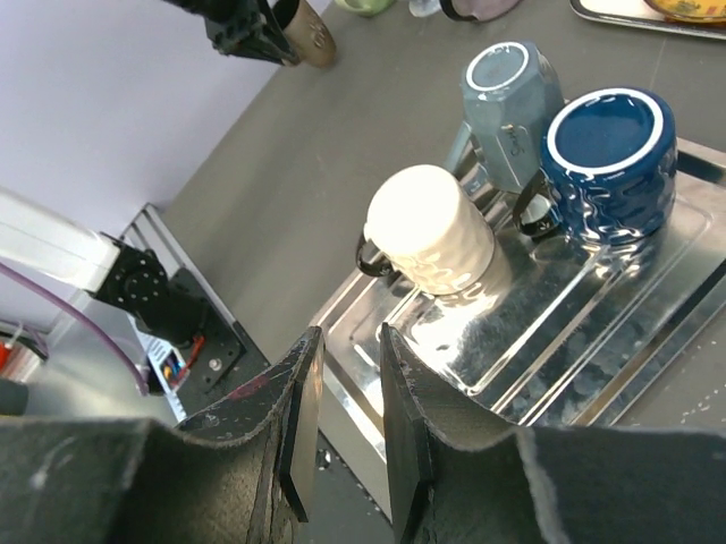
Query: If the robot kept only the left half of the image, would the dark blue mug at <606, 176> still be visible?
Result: no
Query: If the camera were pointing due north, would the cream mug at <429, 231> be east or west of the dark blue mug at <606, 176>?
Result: west
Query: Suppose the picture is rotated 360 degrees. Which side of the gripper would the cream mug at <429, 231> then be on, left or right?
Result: right
